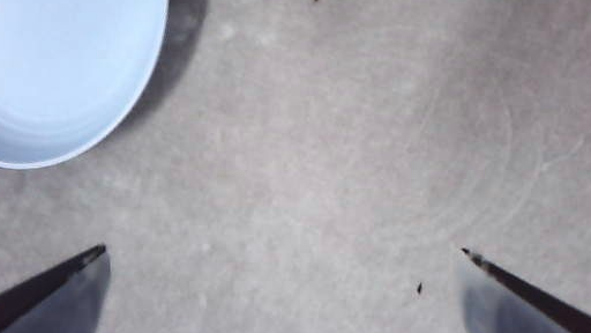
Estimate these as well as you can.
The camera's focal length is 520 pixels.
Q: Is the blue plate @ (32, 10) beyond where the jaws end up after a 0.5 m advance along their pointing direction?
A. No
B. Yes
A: A.
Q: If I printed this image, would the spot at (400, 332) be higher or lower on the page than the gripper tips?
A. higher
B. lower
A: B.
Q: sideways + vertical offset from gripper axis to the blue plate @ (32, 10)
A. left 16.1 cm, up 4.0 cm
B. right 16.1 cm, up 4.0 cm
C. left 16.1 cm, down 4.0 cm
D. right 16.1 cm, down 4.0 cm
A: A.
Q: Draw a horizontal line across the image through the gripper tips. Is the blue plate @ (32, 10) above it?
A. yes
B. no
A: A.
